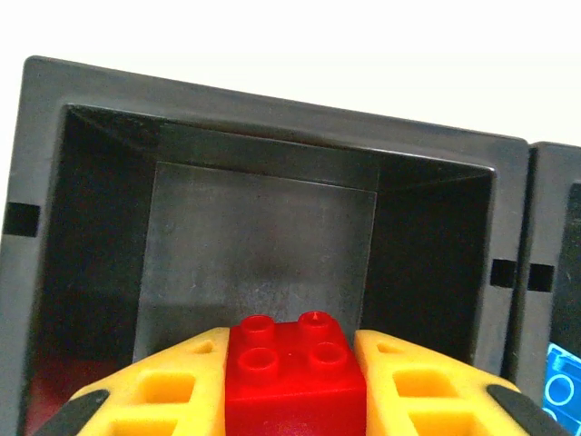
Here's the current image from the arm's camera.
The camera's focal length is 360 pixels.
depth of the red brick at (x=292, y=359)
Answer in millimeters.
78 mm or so.

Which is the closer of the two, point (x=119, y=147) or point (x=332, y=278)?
Going with point (x=119, y=147).

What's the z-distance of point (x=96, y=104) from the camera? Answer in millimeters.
It's roughly 76 mm from the lens.

